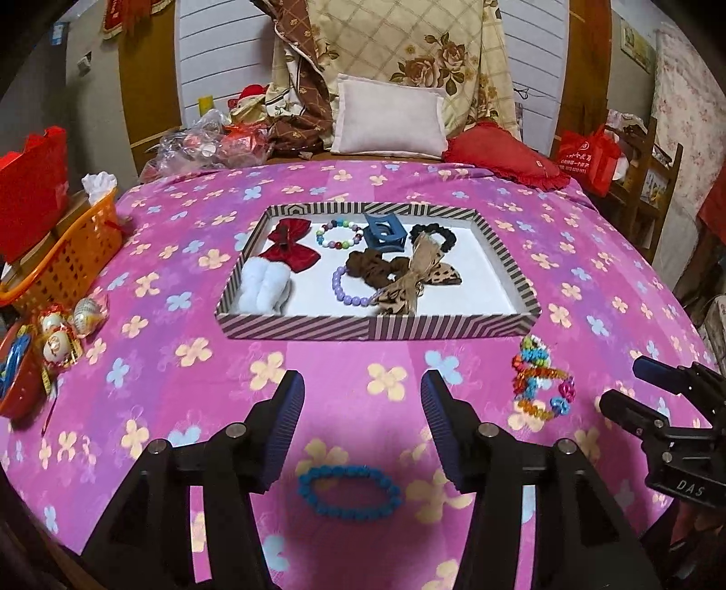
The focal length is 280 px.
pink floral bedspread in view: yes
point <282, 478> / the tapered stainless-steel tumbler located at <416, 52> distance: not in this picture
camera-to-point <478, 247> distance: 38.6 centimetres
